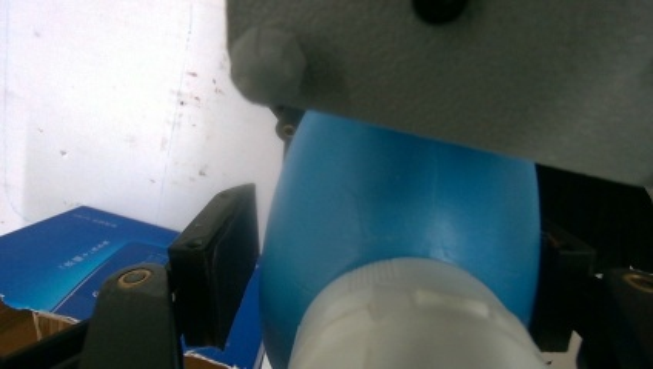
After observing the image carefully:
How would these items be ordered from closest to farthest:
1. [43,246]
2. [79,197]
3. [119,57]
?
[43,246], [119,57], [79,197]

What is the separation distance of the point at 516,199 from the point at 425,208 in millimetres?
22

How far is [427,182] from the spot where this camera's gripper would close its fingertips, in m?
0.048

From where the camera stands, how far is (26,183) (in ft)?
1.236

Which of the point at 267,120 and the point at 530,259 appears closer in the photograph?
the point at 530,259

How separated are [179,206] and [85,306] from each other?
0.488 feet

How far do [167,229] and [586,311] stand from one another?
1.282 ft

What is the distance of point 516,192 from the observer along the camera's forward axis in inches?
2.86

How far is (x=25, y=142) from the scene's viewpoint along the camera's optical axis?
365 millimetres

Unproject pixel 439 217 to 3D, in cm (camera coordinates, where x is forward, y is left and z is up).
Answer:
(6.7, -2.3, -0.7)

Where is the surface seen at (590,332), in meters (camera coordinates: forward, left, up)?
(0.069, -0.055, -0.031)

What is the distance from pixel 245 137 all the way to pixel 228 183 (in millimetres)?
55

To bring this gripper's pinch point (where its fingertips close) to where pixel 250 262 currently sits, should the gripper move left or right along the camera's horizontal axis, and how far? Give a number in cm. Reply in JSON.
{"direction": "left", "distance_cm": 3.3}

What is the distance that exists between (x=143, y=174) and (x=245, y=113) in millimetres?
136

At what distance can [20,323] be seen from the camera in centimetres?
31.1

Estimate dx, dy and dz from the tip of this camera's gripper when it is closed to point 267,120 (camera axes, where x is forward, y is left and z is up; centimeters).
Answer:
(23.5, 7.2, 7.5)

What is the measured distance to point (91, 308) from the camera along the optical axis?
245 millimetres

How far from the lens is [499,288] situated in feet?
0.224

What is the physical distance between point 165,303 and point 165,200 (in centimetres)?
35.0

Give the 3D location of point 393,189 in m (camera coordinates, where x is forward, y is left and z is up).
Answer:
(0.067, -0.013, -0.001)

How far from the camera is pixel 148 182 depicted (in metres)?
0.371

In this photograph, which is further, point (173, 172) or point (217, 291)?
point (173, 172)

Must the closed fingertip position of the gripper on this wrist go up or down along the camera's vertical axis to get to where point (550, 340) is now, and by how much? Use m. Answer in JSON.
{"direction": "down", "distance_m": 0.028}

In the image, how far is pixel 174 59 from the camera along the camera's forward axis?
1.102 feet

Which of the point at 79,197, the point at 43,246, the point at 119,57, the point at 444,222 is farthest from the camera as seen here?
the point at 79,197

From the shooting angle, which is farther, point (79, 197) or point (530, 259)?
point (79, 197)

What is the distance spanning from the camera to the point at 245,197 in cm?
9.9
